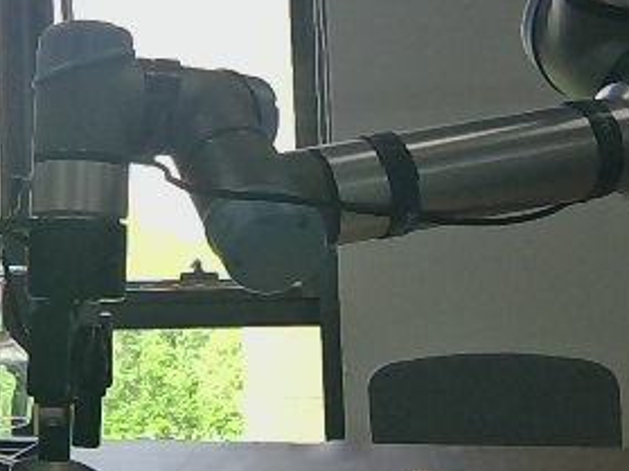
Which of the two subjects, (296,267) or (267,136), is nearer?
(296,267)

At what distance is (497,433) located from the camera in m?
1.927

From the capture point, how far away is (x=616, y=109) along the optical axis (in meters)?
0.775

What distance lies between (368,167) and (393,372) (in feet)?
4.228

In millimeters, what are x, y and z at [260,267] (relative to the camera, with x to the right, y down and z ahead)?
(-37, 22, 725)

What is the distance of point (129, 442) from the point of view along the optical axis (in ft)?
4.668

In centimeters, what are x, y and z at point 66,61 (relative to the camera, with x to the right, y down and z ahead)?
(-18.8, -13.2, 77.6)

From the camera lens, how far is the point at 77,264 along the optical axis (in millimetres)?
759

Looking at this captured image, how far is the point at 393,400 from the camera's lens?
6.462ft

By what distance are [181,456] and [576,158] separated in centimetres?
75.8

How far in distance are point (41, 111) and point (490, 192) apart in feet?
1.113

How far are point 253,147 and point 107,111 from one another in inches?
4.58

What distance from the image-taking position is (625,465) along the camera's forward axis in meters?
1.277

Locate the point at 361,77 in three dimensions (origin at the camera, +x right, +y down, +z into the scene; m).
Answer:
(0.113, -0.381, 2.543)

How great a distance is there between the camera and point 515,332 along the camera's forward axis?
2.523m

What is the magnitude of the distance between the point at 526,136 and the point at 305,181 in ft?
0.522

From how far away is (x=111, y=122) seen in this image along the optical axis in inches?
30.56

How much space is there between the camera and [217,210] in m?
0.730

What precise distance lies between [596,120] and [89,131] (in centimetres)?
36.6
